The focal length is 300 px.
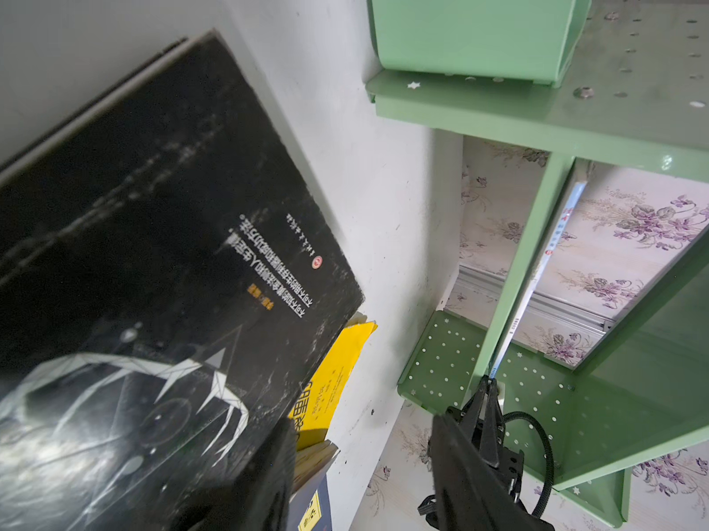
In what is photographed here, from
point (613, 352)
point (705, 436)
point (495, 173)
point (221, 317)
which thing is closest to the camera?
point (221, 317)

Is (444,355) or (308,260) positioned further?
(444,355)

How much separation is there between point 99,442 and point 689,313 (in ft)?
1.45

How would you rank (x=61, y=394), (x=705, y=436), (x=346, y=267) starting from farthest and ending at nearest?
(x=705, y=436) > (x=346, y=267) > (x=61, y=394)

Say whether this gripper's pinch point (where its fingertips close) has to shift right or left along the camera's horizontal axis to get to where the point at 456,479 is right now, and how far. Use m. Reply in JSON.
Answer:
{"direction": "right", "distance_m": 0.021}

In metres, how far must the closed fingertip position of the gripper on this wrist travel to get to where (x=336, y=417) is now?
0.27

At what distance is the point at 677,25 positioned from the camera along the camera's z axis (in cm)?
18.7

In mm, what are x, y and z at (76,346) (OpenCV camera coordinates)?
(-71, 20, 80)

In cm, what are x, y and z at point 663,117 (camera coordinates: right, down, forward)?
(14.0, -6.3, 12.7)

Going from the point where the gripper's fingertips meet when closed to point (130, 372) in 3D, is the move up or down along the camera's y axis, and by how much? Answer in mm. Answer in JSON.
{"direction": "up", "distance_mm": 19}

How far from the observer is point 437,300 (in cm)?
63.0

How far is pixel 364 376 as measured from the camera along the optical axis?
380 mm

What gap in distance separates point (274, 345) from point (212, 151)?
0.08 metres

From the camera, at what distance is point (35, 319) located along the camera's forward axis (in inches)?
2.86

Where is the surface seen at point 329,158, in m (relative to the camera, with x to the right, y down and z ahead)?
(-0.015, -0.063, 0.186)

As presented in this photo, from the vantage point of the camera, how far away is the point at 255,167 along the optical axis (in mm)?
104

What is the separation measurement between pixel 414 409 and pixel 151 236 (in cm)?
77.9

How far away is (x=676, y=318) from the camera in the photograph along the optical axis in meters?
0.29

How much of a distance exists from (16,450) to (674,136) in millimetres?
242

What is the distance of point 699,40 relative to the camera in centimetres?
16.9

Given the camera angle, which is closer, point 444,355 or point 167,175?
point 167,175

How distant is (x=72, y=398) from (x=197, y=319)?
1.35 inches

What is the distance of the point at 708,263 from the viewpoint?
27.9 cm

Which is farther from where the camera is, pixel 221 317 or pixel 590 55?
pixel 590 55

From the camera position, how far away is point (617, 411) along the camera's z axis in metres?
0.34

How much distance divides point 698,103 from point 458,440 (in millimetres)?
184

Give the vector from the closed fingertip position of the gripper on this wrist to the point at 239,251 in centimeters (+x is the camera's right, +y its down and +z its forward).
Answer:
(-4.6, -5.4, 1.4)
